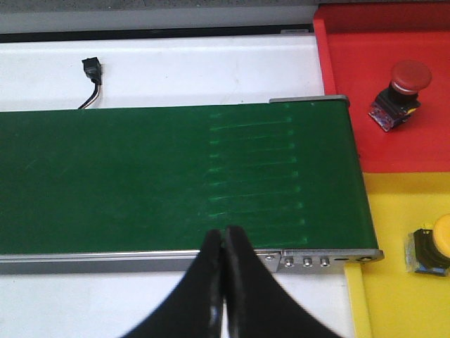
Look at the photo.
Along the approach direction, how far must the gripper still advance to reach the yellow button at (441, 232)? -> 13.9 centimetres
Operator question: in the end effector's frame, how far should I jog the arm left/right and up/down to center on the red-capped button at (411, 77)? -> Right: 18.2 centimetres / up: 2.7 centimetres
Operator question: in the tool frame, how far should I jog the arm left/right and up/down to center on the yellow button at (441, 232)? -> Right: 16.6 centimetres / down: 7.7 centimetres
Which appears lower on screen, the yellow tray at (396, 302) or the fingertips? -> The yellow tray at (396, 302)
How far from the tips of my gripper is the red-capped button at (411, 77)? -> 31.5 centimetres
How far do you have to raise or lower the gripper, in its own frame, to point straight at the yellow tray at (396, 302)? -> Down: 15.9 centimetres
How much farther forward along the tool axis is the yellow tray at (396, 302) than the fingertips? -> 15.4 centimetres
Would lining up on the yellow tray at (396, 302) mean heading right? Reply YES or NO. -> YES
